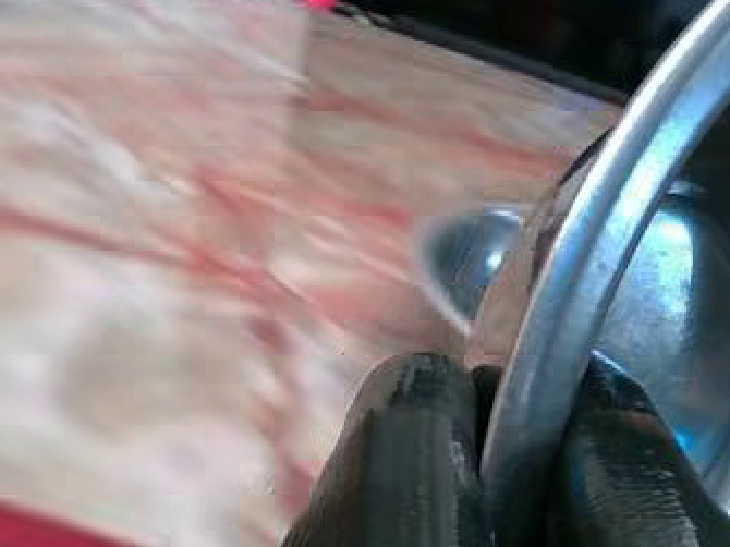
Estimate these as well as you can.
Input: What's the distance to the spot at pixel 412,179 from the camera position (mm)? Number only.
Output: 545
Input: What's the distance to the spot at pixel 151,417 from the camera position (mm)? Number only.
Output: 265
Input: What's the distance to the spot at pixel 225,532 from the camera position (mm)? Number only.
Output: 229
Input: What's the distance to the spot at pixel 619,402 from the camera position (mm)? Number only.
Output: 74
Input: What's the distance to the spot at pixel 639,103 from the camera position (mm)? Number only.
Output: 75
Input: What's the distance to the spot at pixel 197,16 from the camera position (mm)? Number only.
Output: 817
